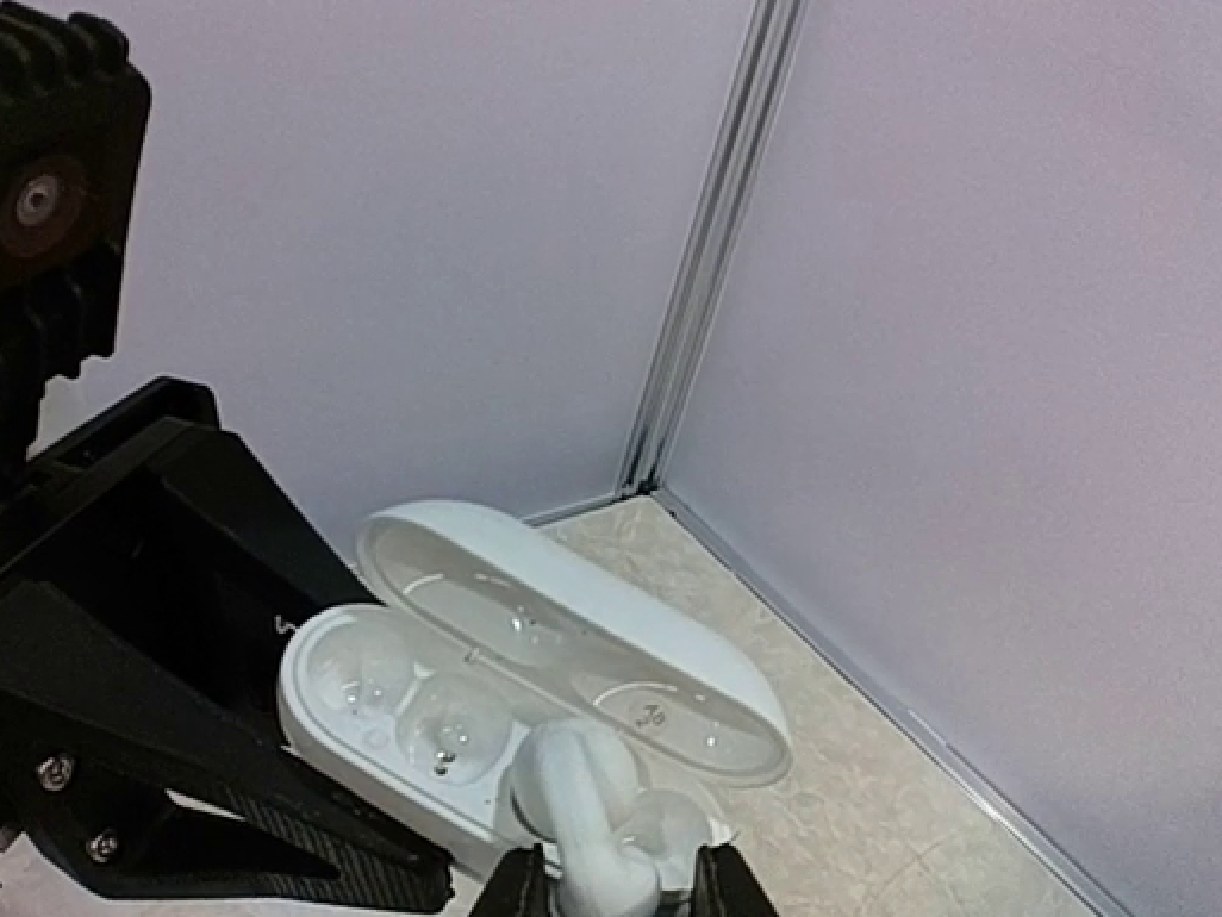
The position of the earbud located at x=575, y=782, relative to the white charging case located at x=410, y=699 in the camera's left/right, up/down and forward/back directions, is 2.2cm right, 0.8cm down and 0.8cm back.
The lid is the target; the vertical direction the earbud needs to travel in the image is up.
